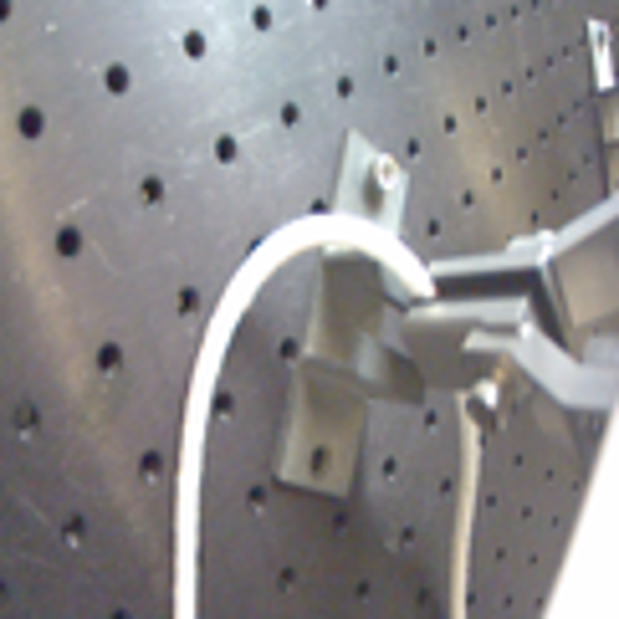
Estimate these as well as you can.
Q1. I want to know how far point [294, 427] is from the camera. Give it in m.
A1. 0.16 m

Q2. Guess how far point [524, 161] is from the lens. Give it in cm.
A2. 24 cm

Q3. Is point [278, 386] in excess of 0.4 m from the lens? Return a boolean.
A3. false

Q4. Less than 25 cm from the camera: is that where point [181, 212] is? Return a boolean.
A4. true

